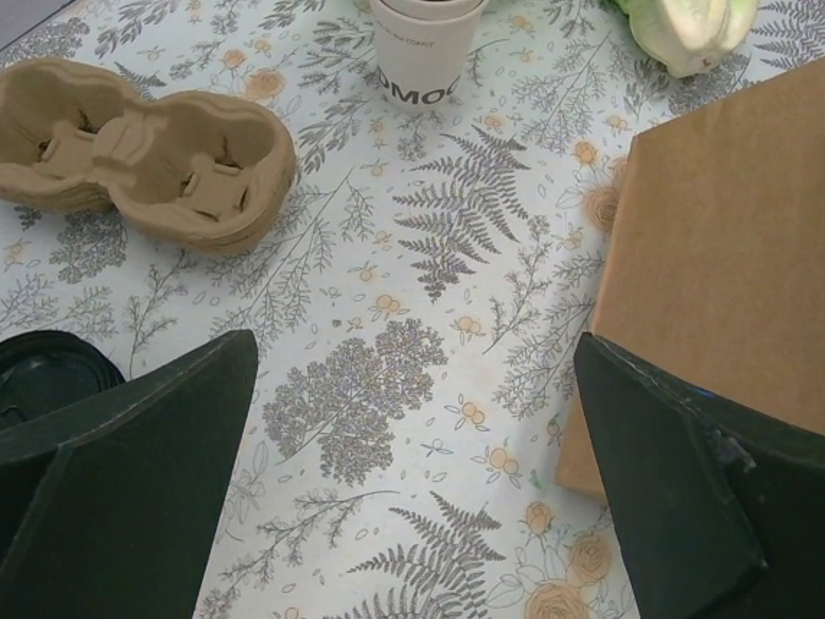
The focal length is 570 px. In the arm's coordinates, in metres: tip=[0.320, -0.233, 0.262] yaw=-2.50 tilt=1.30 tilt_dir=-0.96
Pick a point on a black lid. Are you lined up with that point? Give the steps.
Black lid: at (36, 372)
Where the gripper would land if lowered straight down: (386, 455)
Offset right in the image ≈ -0.214 m
Offset up in the image ≈ 0.040 m
Image right, in the arm's axes = (cos(yaw), sin(yaw)) = (cos(-2.50), sin(-2.50)) = (-0.801, -0.598)
Image up, in the arm's axes = (-sin(yaw), cos(yaw)) = (0.598, -0.801)
Move = offset right × image right + offset up × image up = -0.214 × (-0.801, -0.598) + 0.040 × (0.598, -0.801) = (0.195, 0.096) m
Target = tip + move = (0.320, -0.233) + (0.195, 0.096) = (0.515, -0.137) m
Length of the move = √(0.195² + 0.096²) = 0.217 m
Lined up (within 0.02 m)? 0.217 ≥ 0.02, so no
